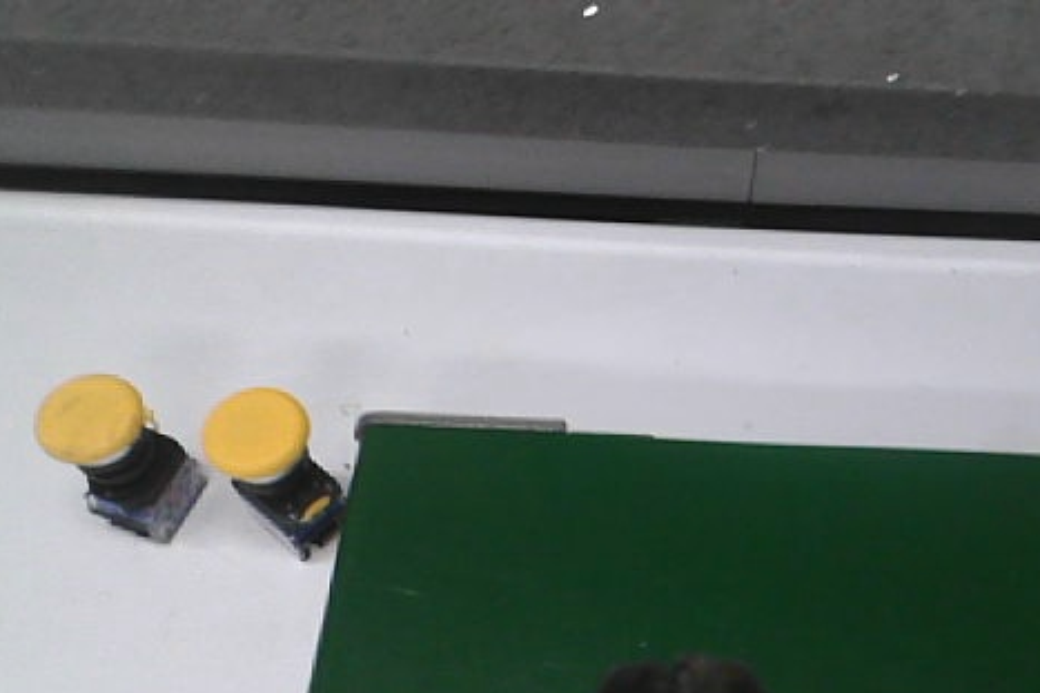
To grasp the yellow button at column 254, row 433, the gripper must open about 3.7 centimeters.
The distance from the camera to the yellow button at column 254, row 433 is 39.9 centimeters.
